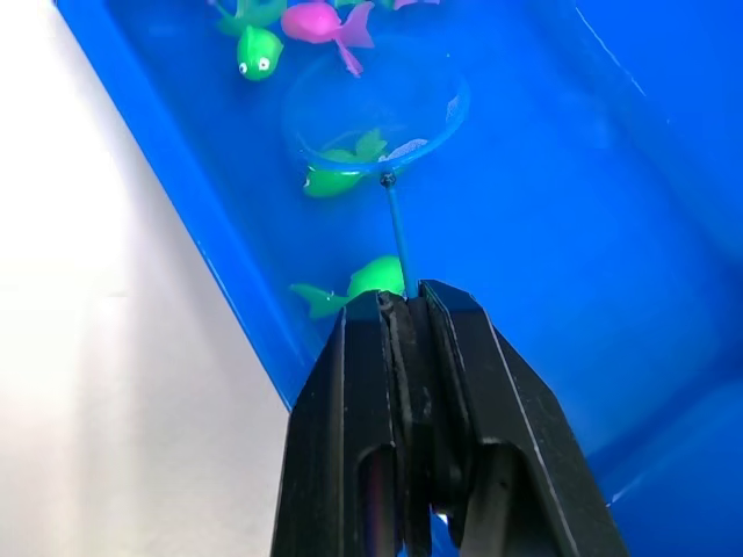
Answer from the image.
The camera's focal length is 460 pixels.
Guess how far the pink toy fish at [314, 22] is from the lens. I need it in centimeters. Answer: Approx. 17.5 cm
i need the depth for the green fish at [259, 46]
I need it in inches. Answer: Approx. 6.7 in
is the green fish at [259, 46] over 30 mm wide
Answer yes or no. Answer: No
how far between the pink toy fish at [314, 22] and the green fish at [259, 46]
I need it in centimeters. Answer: Approx. 2.4 cm
